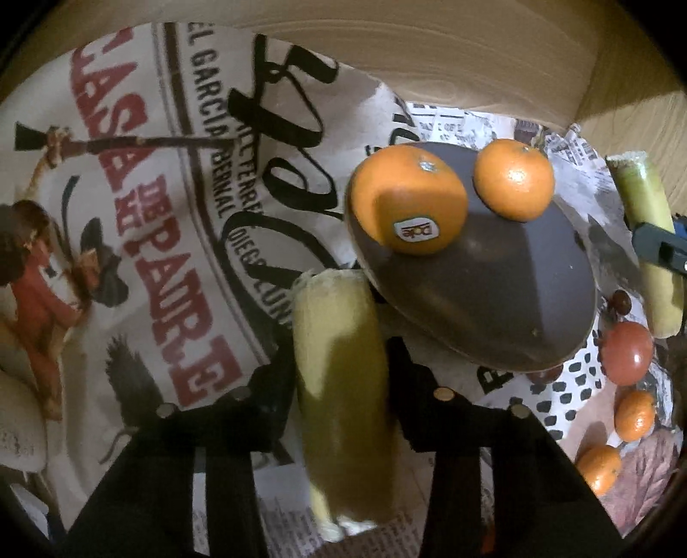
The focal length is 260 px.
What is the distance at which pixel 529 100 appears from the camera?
0.770ft

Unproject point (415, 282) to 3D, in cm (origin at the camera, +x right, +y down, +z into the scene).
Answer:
(3.6, 0.3, 13.2)

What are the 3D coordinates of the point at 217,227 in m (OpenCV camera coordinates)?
(-0.084, -0.032, 0.157)

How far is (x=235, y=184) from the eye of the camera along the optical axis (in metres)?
0.15

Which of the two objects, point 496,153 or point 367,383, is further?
point 496,153

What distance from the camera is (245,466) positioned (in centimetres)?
4.9

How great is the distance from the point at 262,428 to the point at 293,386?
0.03m

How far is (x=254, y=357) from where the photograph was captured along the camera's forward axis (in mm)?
119

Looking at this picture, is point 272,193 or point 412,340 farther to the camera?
point 272,193

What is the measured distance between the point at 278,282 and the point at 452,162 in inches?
6.62

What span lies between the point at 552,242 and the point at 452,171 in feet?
0.39

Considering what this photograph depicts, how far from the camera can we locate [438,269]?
14.3cm

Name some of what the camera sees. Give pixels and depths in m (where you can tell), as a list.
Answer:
- tomato (627, 352)
- dark plate (494, 301): 0.134 m

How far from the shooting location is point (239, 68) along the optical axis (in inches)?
3.77

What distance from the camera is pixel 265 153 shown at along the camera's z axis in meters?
0.15

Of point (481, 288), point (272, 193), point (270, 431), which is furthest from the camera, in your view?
point (272, 193)

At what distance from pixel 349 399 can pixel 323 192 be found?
0.478 feet

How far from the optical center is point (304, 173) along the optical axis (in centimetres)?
17.8
